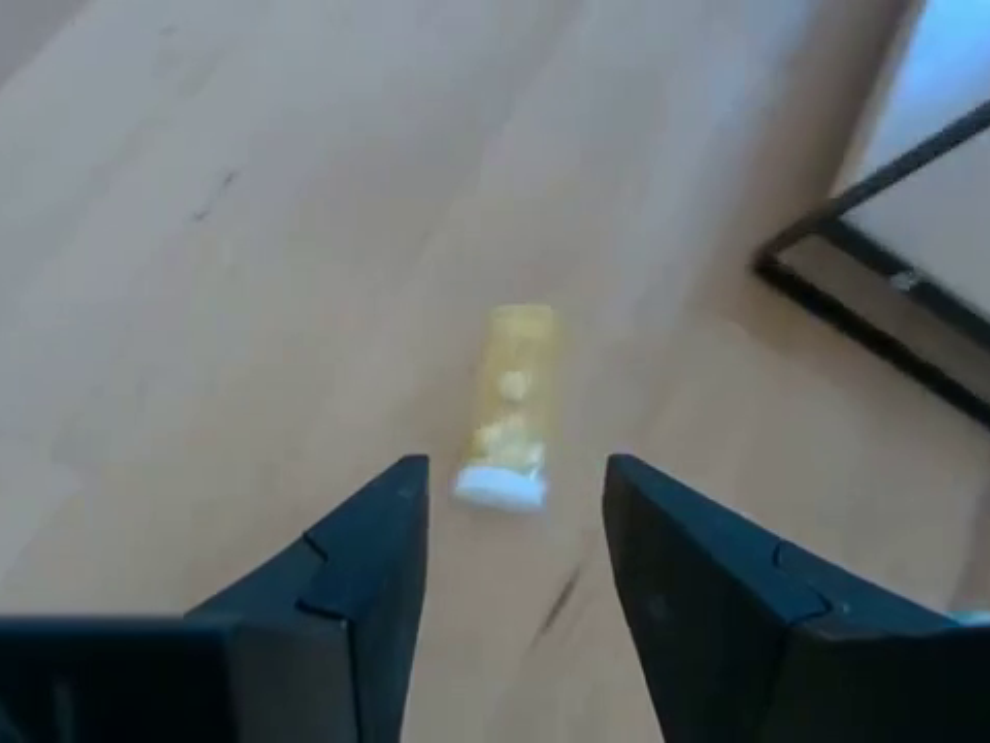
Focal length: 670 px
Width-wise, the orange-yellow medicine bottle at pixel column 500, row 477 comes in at 1 in.
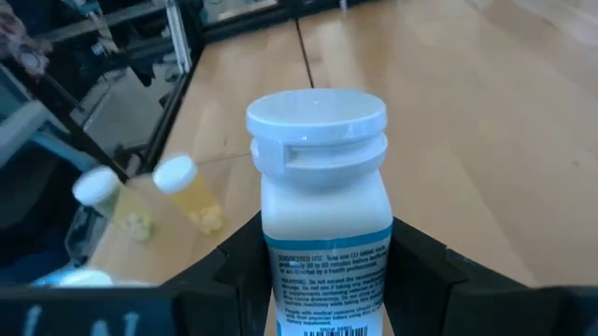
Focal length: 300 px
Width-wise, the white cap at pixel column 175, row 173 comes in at 1 in.
